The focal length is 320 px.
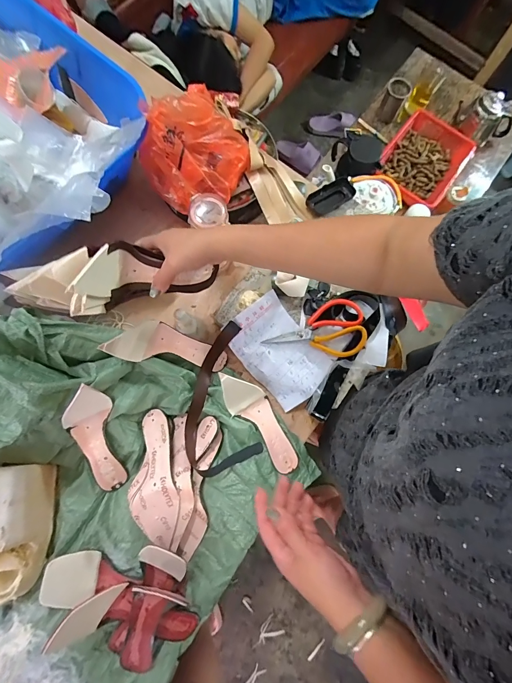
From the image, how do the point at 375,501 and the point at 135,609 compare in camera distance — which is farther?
the point at 135,609

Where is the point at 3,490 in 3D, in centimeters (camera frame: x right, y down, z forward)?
(-37.9, 22.5, 47.9)

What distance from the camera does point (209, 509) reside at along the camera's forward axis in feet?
1.871

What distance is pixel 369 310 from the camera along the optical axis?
0.632 meters

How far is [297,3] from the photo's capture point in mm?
1304

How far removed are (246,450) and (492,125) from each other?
1.270 meters

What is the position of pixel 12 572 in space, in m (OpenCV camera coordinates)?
(-0.395, 0.374, 0.515)

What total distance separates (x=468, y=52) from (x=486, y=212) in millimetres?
2235

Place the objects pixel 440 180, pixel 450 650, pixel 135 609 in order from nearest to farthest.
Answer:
pixel 450 650 < pixel 135 609 < pixel 440 180

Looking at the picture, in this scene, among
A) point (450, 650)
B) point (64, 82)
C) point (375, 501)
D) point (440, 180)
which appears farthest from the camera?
point (440, 180)

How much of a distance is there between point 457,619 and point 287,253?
36.2cm

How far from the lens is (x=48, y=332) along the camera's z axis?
52.9cm

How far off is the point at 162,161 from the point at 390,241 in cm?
46.0

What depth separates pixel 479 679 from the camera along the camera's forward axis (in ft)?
0.576

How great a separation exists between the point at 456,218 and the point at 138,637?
720 mm

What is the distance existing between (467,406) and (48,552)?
27.11 inches

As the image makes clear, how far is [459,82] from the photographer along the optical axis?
1097 millimetres

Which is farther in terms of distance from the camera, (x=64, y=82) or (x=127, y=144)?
(x=64, y=82)

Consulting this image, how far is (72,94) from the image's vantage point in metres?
0.689

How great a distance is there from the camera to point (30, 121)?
551 mm

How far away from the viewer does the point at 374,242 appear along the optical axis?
14.47 inches

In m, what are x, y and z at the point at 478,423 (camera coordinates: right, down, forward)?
(0.137, 0.051, 0.196)

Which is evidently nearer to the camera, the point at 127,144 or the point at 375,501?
the point at 375,501
